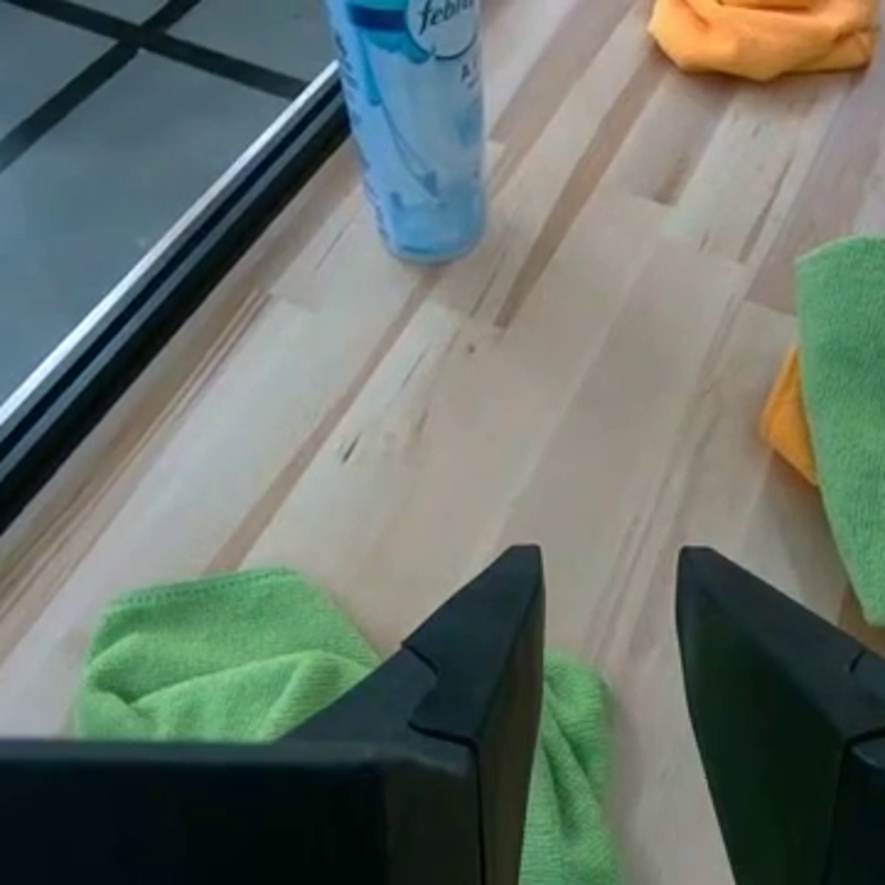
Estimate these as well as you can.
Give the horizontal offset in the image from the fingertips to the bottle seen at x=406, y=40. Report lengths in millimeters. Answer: 63 to the left
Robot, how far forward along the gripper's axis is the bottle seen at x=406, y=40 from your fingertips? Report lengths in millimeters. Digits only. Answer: 231
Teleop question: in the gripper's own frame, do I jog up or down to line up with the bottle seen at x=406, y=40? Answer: up
